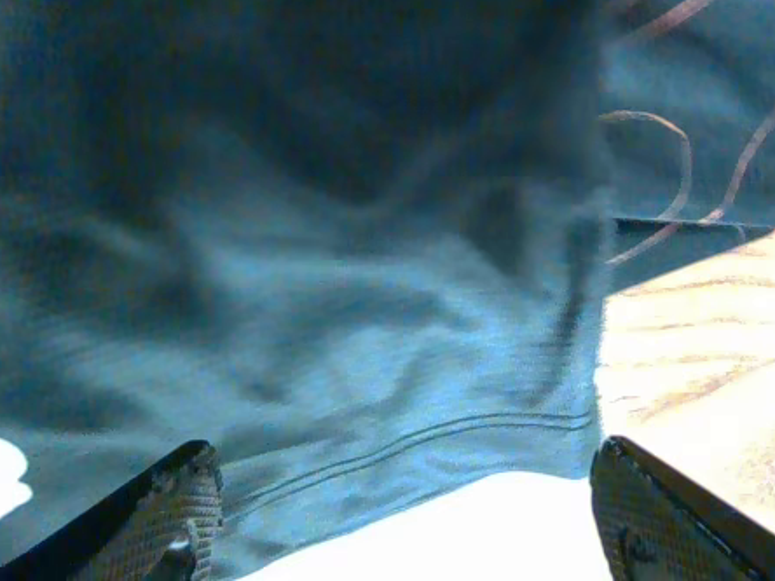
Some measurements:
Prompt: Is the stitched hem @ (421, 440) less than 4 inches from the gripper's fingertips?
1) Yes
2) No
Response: 1) Yes

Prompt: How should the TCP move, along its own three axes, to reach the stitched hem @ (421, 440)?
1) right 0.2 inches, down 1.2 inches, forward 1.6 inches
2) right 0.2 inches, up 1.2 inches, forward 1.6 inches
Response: 1) right 0.2 inches, down 1.2 inches, forward 1.6 inches

